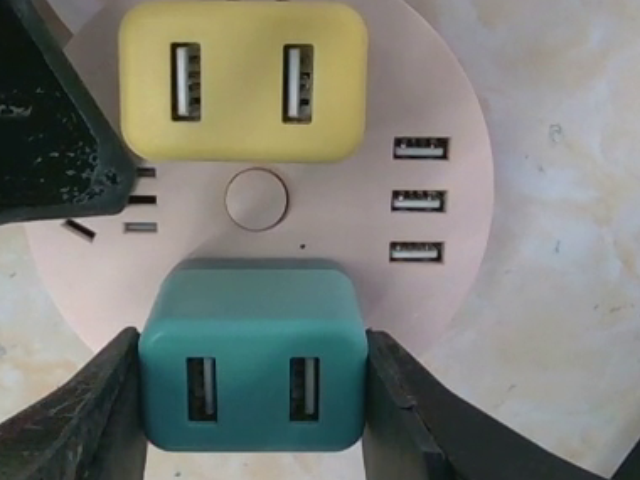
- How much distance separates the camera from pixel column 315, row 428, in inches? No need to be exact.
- 5 in
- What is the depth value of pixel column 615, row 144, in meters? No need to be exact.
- 0.19 m
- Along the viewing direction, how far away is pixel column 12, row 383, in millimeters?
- 203 mm
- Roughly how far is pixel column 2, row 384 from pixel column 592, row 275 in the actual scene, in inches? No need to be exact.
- 7 in
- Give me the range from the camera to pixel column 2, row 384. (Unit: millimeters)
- 203 mm
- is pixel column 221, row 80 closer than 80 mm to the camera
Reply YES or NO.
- NO
